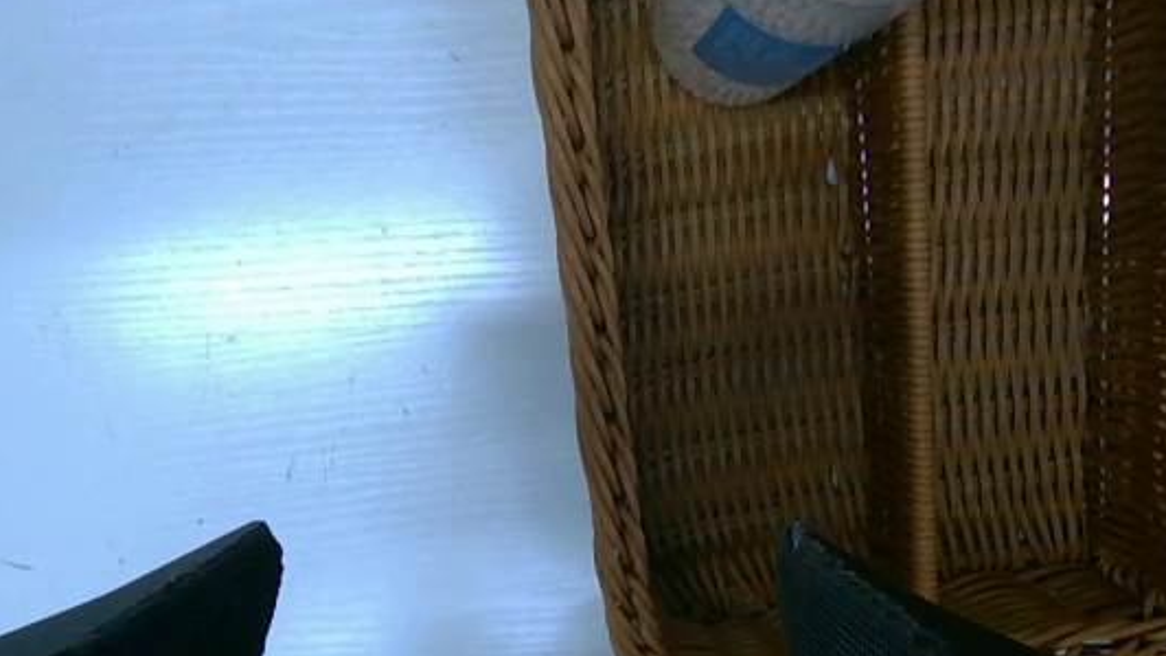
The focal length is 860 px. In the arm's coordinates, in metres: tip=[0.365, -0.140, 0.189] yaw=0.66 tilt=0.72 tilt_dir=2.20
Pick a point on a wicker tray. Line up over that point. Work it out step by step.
Wicker tray: pixel (923, 308)
Going straight down, the gripper lands at: (528, 407)
Gap right in the picture ≈ 0.118 m
Gap up in the picture ≈ 0.039 m
Picture right, in the arm's axes = (cos(yaw), sin(yaw)) = (cos(0.66), sin(0.66)) = (0.790, 0.613)
Picture up, in the arm's axes = (-sin(yaw), cos(yaw)) = (-0.613, 0.790)
Move = gap right × picture right + gap up × picture up = 0.118 × (0.790, 0.613) + 0.039 × (-0.613, 0.790) = (0.069, 0.103) m
New position = tip + move = (0.365, -0.140) + (0.069, 0.103) = (0.434, -0.037) m
Distance to move = √(0.069² + 0.103²) = 0.124 m
Already lined up (within 0.02 m)? 0.124 ≥ 0.02, so no
